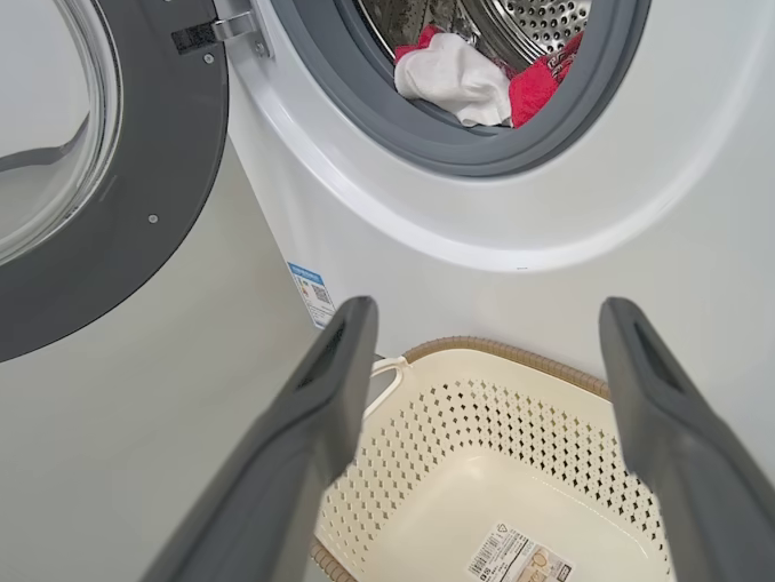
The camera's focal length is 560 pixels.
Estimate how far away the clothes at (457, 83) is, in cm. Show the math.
Physical size: about 6.0 cm
Opposite edges: (445, 110), (474, 48)
Size in pixels = sqrt((474 - 445)^2 + (110 - 48)^2) = 68 px
Distance from the camera = focal length * physical size / size in pixels = 560 * 6.0 / 68 = 49.4 cm
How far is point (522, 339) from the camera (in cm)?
50.9
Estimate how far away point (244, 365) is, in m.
0.794
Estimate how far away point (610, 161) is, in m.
0.372
